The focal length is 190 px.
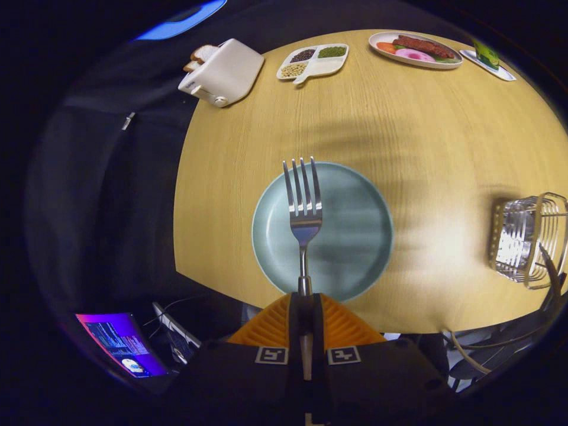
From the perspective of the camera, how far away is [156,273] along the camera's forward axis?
2.488 ft

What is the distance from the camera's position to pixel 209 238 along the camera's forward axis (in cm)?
41.4

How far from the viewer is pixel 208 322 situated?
0.914 metres

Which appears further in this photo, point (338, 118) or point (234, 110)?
point (234, 110)

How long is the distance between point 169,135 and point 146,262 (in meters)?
0.725

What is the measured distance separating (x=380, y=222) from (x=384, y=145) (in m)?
0.127

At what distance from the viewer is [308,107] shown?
30.8 centimetres

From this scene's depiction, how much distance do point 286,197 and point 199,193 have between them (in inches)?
10.53

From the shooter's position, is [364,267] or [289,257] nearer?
[364,267]

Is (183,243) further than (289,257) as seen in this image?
Yes

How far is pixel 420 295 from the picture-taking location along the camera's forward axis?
0.181 metres

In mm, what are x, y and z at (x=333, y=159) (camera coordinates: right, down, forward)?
(71, -92, 271)

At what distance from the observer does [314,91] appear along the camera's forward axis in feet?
1.004

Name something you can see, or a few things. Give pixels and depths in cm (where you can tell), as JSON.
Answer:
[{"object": "fork", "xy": [303, 207]}, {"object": "white toaster", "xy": [223, 73]}, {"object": "wire cutlery holder", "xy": [530, 239]}, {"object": "bench", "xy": [434, 136], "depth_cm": 18.8}, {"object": "pale blue plate", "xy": [359, 237], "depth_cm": 23.4}]

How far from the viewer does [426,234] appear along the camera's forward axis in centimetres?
19.0

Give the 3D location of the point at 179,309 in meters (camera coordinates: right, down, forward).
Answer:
(-0.585, 0.577, 0.808)

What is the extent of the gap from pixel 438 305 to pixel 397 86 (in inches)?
15.59

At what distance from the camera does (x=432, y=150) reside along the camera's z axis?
0.625 feet
